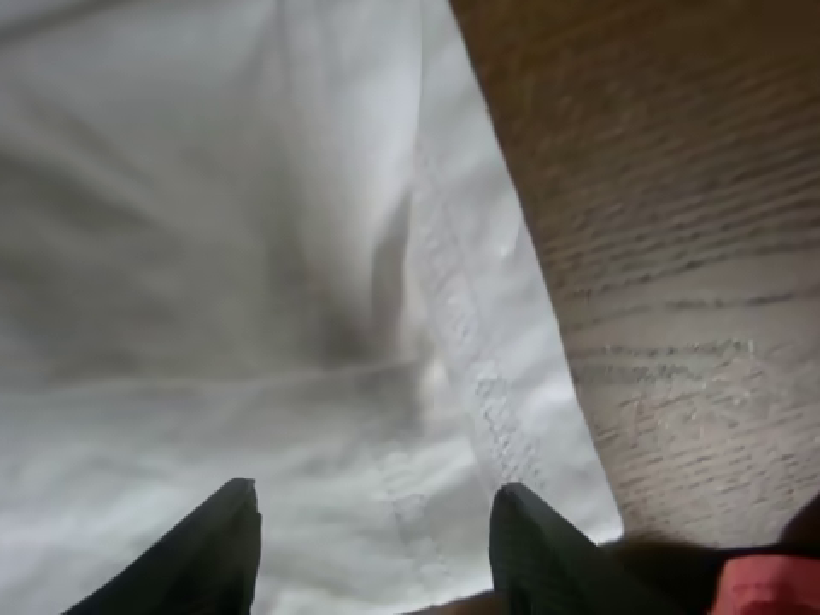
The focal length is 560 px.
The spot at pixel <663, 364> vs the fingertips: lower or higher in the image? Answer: In the image, the spot at pixel <663, 364> appears higher than the fingertips.
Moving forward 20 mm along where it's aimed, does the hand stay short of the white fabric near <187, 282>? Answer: Yes
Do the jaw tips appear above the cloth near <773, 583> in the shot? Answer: Yes.
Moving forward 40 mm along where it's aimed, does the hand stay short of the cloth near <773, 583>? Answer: No
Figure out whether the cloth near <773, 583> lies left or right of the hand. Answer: My answer: right.
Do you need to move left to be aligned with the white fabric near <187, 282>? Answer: Yes
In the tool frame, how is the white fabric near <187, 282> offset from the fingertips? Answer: You'd move 38 mm to the left, 29 mm up and 32 mm forward.
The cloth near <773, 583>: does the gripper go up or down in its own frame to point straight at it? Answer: In the gripper's own frame, the vertical direction toward the cloth near <773, 583> is down.
